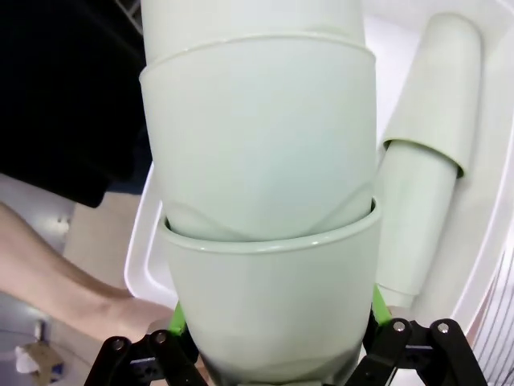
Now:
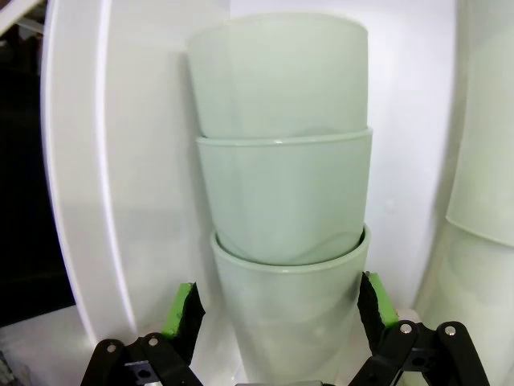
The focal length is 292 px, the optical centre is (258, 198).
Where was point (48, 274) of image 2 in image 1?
[70, 151]
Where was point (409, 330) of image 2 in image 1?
on the gripper
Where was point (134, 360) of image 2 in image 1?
on the gripper
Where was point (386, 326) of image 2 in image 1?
on the gripper
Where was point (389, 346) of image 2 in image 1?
on the gripper
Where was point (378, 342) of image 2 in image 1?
on the gripper
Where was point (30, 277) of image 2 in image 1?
[56, 143]
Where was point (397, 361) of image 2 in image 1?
on the gripper
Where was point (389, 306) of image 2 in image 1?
on the gripper
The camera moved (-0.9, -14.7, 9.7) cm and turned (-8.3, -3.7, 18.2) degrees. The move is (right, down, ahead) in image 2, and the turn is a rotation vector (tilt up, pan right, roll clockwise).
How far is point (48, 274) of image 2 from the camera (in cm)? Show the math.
In image 1: (70, 151)
Lens distortion: too large to triangulate
Depth ≈ 32.8 cm
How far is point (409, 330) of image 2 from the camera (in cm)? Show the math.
In image 1: it moves with the camera, so can't triangulate
Depth ≈ 8.5 cm
